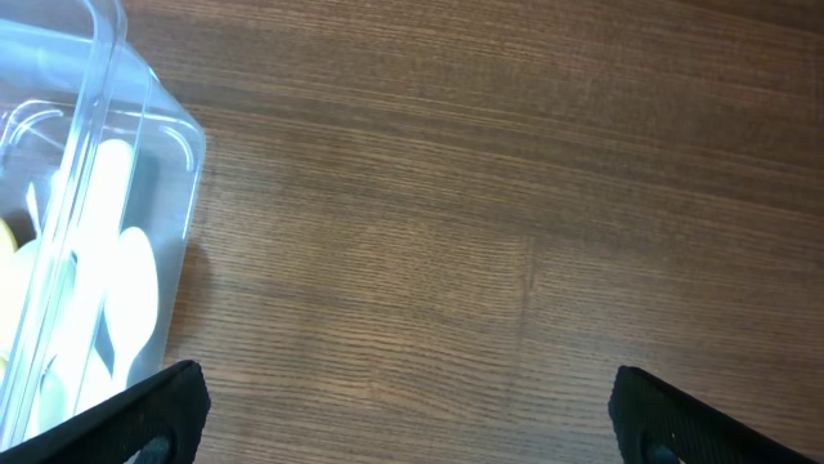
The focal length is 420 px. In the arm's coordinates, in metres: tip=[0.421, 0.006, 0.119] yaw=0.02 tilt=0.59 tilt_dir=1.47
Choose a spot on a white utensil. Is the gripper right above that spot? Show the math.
White utensil: at (133, 284)
Where the gripper would land: (388, 335)
Gap right in the image ≈ -0.123 m
Gap up in the image ≈ 0.024 m
Image right, in the arm's axes = (cos(yaw), sin(yaw)) = (cos(0.02), sin(0.02)) = (1.000, 0.020)
Image up, in the arm's axes = (-sin(yaw), cos(yaw)) = (-0.020, 1.000)
Move = gap right × image right + gap up × image up = -0.123 × (1.000, 0.020) + 0.024 × (-0.020, 1.000) = (-0.123, 0.022) m
Goal = tip + move = (0.421, 0.006) + (-0.123, 0.022) = (0.298, 0.028) m
Distance to move = √((-0.123)² + 0.022²) = 0.125 m
Lined up (within 0.02 m)? 0.125 ≥ 0.02, so no
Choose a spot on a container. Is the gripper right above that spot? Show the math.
Container: at (65, 40)
Where the gripper would land: (388, 335)
Gap right in the image ≈ -0.136 m
Gap up in the image ≈ 0.122 m
Image right, in the arm's axes = (cos(yaw), sin(yaw)) = (cos(0.02), sin(0.02)) = (1.000, 0.020)
Image up, in the arm's axes = (-sin(yaw), cos(yaw)) = (-0.020, 1.000)
Move = gap right × image right + gap up × image up = -0.136 × (1.000, 0.020) + 0.122 × (-0.020, 1.000) = (-0.138, 0.119) m
Goal = tip + move = (0.421, 0.006) + (-0.138, 0.119) = (0.283, 0.125) m
Distance to move = √((-0.138)² + 0.119²) = 0.182 m
Lined up (within 0.02 m)? 0.182 ≥ 0.02, so no
